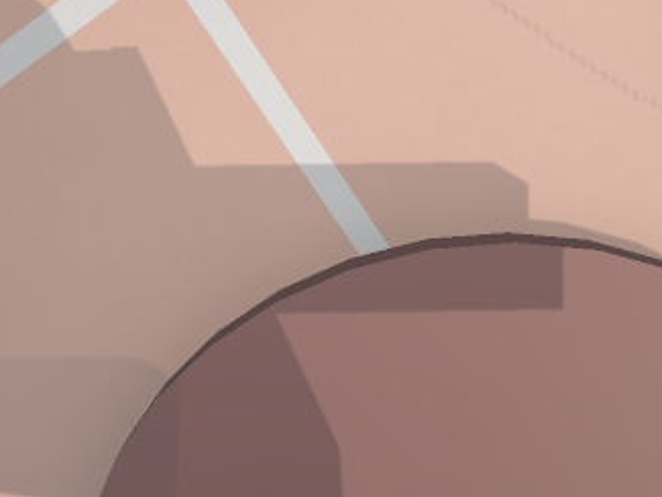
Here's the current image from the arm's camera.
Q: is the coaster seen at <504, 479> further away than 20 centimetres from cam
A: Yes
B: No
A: B
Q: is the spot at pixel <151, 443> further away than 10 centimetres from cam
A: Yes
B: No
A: B
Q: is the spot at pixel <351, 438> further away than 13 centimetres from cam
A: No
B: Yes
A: A
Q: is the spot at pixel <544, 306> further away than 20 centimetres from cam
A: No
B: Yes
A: A
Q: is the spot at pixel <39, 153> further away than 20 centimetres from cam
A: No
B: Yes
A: A
